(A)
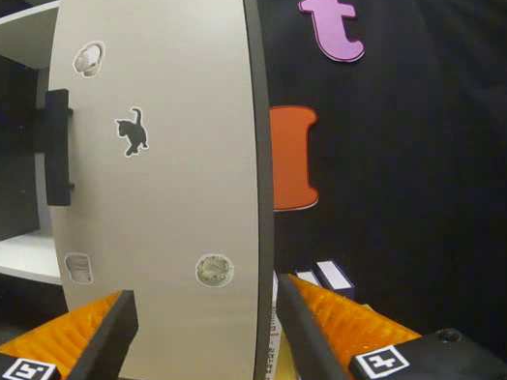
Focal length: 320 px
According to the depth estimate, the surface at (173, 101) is 32.3 cm from the camera.
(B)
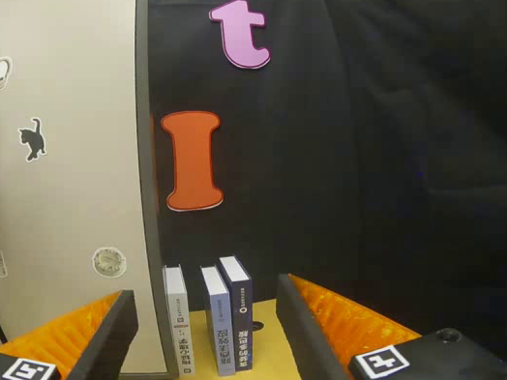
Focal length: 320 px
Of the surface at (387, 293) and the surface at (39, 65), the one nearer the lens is the surface at (39, 65).
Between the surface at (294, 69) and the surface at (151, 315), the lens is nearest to the surface at (151, 315).
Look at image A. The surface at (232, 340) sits 37.5 cm from the camera.
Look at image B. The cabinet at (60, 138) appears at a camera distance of 32.3 cm.
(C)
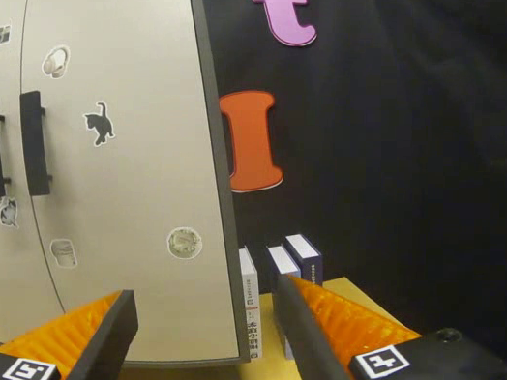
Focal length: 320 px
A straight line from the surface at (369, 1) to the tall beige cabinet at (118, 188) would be 114.3 cm long.
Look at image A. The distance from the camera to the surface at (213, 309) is 36.3 cm.
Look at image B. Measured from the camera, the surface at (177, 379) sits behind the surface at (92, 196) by 25.4 cm.
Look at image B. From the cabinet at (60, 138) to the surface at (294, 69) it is 87.3 cm.
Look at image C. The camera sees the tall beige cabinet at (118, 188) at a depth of 36.5 cm.
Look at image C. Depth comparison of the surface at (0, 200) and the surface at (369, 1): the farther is the surface at (369, 1).
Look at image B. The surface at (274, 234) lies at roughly 106.6 cm from the camera.
